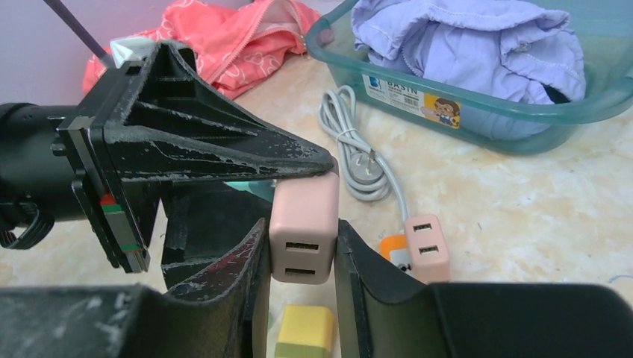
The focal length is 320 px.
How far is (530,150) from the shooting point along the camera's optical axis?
1.071ft

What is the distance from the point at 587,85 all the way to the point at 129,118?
452 millimetres

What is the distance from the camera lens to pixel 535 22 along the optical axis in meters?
0.34

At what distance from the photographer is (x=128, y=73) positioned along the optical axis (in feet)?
0.54

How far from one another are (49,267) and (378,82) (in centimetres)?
47.2

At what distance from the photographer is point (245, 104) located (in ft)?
1.72

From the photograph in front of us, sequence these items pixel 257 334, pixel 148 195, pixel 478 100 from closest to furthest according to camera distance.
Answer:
pixel 257 334
pixel 148 195
pixel 478 100

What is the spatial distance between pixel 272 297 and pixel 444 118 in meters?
0.26

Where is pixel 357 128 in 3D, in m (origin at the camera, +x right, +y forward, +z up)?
(0.053, 0.425, 0.069)

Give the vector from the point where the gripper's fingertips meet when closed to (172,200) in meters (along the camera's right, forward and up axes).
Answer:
(-0.075, 0.027, 0.010)

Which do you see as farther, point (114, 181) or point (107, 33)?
point (107, 33)

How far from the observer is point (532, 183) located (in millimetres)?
315

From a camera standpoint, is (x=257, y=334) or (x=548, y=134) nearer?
(x=257, y=334)

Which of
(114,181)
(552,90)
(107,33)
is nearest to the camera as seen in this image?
(114,181)

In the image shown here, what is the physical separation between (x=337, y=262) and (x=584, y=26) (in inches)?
17.15

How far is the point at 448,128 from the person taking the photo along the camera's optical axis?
363mm

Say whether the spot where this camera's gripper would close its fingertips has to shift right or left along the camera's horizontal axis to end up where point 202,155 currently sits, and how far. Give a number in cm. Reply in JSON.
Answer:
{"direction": "left", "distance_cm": 3.7}

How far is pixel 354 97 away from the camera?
41.6cm

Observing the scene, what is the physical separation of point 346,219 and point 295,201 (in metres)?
0.22

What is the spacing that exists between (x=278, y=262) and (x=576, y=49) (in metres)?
0.42

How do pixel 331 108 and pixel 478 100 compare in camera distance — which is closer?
pixel 478 100

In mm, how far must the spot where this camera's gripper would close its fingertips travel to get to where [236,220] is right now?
41

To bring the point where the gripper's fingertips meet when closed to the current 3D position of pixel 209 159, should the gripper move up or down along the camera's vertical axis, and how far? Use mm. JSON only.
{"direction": "up", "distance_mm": 28}

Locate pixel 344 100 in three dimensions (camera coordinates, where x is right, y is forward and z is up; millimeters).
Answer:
(35, 411, 103)

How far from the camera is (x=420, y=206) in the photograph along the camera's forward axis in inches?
13.04

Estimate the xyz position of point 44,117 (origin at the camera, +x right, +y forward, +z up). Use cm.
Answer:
(-11.8, 13.8, 2.8)

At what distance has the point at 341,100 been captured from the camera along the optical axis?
406 millimetres
